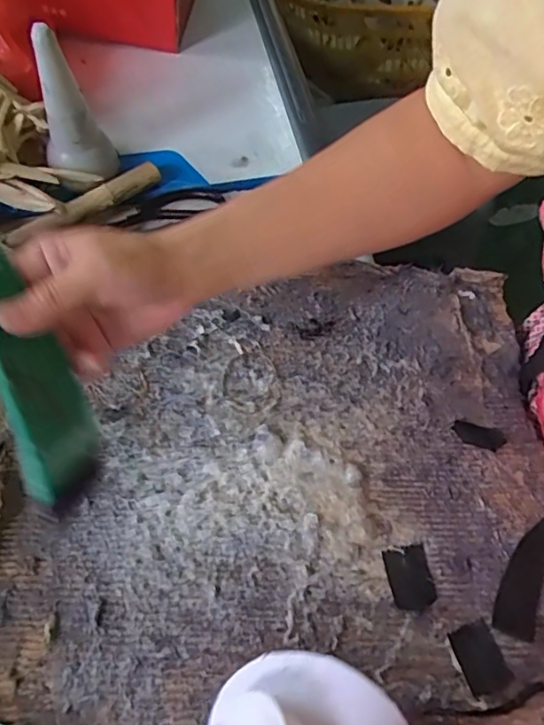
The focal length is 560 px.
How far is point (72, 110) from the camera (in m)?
0.47
